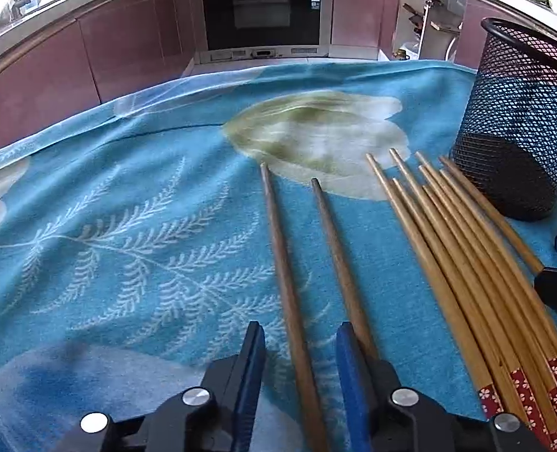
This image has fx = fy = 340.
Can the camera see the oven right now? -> yes
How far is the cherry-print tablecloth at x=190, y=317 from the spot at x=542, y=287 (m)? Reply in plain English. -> This photo doesn't show any cherry-print tablecloth.
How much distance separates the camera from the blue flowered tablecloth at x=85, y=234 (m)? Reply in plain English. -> The distance between the camera and the blue flowered tablecloth at x=85, y=234 comes out to 0.17 metres.
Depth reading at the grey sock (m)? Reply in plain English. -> I don't see any grey sock in this image.
